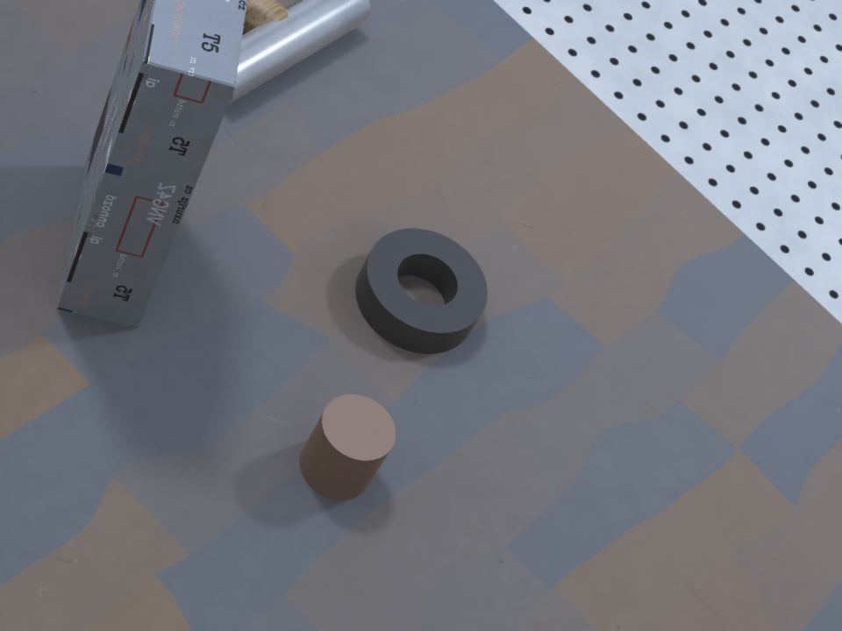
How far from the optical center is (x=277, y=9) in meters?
1.105

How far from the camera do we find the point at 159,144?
883 mm

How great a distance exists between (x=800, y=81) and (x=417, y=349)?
135.7 centimetres

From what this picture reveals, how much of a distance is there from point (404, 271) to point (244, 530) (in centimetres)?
18.1

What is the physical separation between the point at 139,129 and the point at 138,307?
12.4 centimetres

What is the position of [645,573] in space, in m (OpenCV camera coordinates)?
(0.108, 0.125, 1.006)

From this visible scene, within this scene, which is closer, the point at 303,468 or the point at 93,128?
the point at 303,468

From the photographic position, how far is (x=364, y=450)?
94.7 cm

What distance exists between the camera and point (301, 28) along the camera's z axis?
43.41 inches

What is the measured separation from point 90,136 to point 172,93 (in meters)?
0.199

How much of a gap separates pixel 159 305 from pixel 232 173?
97mm

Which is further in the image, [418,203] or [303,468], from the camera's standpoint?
[418,203]

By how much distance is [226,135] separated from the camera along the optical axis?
1.077m

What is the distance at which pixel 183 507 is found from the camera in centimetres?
94.1

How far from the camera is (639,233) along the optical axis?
44.73 inches

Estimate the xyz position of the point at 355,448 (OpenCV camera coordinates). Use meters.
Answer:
(-0.030, 0.060, 0.946)

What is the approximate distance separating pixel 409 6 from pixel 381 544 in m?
0.353

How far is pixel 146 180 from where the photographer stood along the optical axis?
90.2 cm

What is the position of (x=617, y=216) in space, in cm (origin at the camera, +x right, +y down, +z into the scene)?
(10.7, -5.4, 113.8)

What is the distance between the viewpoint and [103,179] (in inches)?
35.54

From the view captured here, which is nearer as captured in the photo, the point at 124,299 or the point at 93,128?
the point at 124,299
